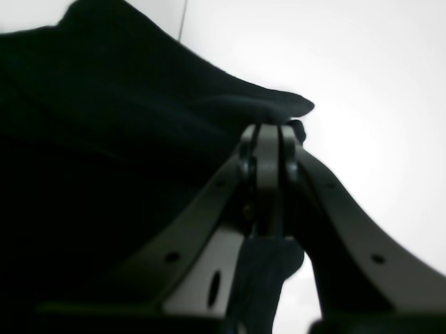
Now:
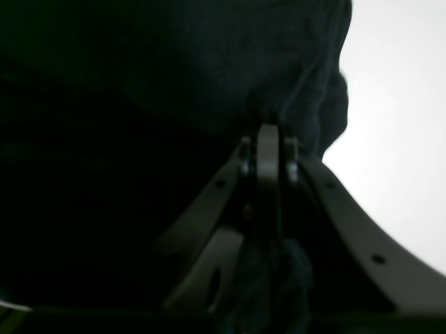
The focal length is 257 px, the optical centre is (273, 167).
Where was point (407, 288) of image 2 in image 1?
on the gripper
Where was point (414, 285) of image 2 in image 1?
on the gripper
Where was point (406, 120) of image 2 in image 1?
hidden
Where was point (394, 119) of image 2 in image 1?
hidden
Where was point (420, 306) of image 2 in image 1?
on the gripper
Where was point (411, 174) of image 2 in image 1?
hidden
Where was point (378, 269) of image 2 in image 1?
on the gripper
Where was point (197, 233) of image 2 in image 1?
on the gripper
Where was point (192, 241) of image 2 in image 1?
on the gripper
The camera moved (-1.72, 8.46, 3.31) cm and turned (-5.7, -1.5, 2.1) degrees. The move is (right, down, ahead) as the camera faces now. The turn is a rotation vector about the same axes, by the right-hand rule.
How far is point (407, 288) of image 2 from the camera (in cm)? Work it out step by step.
In image 1: it moves with the camera, so can't triangulate
Depth ~ 4.9 cm
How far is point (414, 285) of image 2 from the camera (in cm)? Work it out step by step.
In image 1: it moves with the camera, so can't triangulate
Depth ~ 5.0 cm
